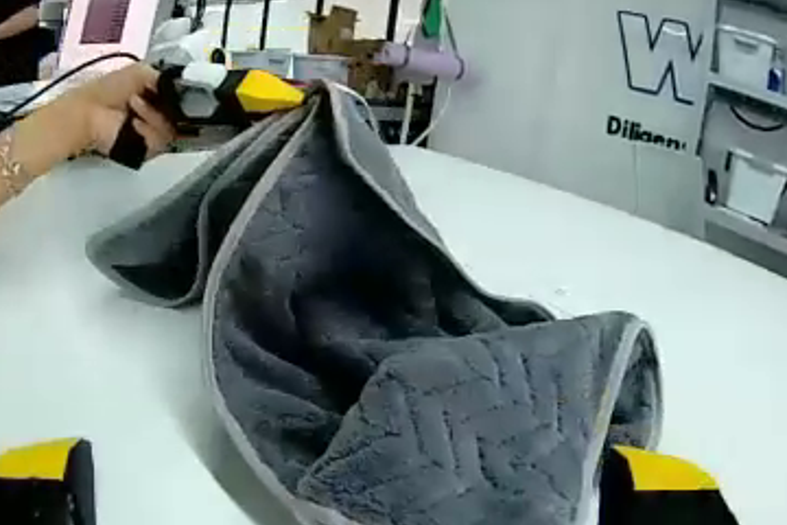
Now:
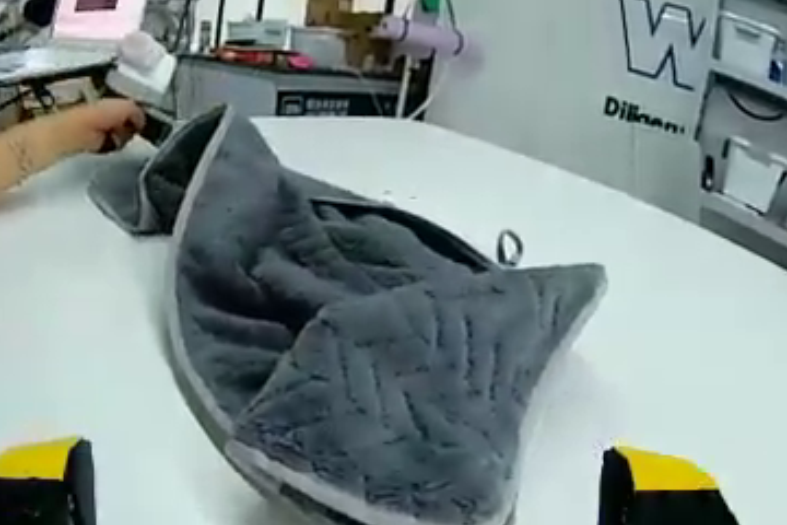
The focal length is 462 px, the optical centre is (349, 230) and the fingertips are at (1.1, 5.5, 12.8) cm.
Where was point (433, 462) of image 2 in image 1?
[505, 511]
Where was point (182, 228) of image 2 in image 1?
[220, 275]
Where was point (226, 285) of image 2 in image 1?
[267, 332]
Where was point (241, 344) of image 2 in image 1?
[281, 391]
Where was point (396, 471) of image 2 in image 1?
[472, 523]
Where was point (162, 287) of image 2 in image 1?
[195, 335]
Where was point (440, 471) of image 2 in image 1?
[512, 519]
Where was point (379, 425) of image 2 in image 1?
[453, 477]
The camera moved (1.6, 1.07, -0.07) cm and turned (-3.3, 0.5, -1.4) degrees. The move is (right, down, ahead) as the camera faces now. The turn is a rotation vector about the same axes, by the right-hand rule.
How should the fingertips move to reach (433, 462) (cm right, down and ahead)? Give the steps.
Same point in image 1: (505, 511)
Lens distortion: too large to triangulate
Depth by eye ≈ 14.7 cm
Right of the camera ≈ 3.0 cm
Down from the camera ≈ 8.2 cm
Offset = (right, down, depth) − fingertips = (3.0, 8.2, 14.7) − (1.1, 5.5, 12.8) = (1.9, 2.7, 1.9) cm
Between the fingers? no
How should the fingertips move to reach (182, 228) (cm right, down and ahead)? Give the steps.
Same point in image 1: (220, 275)
Lens distortion: too large to triangulate
Depth by eye ≈ 27.8 cm
Right of the camera ≈ -10.5 cm
Down from the camera ≈ -0.1 cm
Offset = (right, down, depth) − fingertips = (-10.5, -0.1, 27.8) − (1.1, 5.5, 12.8) = (-11.6, -5.6, 15.0) cm
Between the fingers? no
